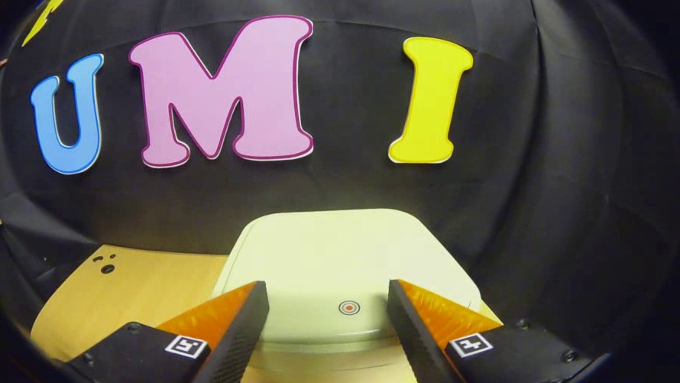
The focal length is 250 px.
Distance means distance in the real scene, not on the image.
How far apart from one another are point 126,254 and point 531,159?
1216mm

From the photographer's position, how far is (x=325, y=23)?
1.043 feet

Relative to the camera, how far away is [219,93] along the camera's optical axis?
348 millimetres

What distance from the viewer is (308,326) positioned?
0.431 ft

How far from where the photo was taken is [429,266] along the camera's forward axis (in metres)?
0.191

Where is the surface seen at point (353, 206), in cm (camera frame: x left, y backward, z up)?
(-2.9, -52.1, -3.7)

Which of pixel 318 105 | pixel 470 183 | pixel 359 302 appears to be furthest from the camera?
pixel 470 183

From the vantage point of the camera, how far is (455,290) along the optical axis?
160 mm

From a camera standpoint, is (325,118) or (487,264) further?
(487,264)

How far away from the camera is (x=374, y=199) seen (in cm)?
52.0

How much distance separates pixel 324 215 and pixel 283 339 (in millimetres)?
184

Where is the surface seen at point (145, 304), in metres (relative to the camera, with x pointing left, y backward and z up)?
(0.447, -0.373, -0.310)

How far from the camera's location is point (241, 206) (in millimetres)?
479

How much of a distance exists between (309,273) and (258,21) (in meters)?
0.420

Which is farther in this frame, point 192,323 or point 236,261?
point 236,261

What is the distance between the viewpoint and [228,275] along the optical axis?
0.179 meters

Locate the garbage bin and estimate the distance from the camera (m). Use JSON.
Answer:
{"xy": [326, 367], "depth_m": 0.126}

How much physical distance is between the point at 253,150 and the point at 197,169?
12.5 cm
